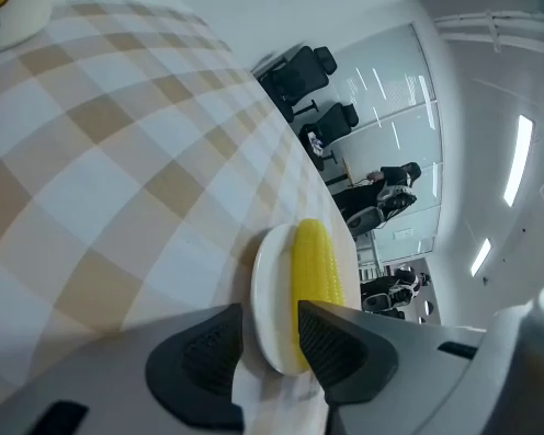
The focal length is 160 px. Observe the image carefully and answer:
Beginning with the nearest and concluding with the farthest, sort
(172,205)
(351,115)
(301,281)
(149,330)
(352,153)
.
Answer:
(149,330) → (172,205) → (301,281) → (351,115) → (352,153)

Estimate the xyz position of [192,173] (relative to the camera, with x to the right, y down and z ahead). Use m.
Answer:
(-0.056, -0.032, 0.109)

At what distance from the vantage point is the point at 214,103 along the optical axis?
151 mm

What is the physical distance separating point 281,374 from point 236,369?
58 millimetres

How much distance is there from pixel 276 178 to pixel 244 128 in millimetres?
74

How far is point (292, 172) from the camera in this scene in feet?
0.858

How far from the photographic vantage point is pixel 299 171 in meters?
0.296

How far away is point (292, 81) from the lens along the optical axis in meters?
1.578

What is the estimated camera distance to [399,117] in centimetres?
185.8

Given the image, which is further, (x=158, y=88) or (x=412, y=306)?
(x=412, y=306)

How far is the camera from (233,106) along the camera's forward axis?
0.582 feet

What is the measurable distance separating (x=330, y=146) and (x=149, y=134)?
9.009ft

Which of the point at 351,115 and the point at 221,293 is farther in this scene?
the point at 351,115

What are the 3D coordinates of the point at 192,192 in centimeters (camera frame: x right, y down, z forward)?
(-5.4, -1.8, 10.5)

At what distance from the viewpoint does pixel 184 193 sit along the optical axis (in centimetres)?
10.0

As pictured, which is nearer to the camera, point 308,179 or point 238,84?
point 238,84

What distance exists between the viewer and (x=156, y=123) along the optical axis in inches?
3.65

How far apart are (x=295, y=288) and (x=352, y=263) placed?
0.395 m

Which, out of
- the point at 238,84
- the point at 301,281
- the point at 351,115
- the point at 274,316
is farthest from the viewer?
the point at 351,115

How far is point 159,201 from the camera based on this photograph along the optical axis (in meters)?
0.084

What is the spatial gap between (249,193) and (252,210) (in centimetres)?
1.8

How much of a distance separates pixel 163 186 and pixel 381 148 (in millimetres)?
3009

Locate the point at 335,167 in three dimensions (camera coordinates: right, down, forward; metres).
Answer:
(1.060, -0.854, 2.647)
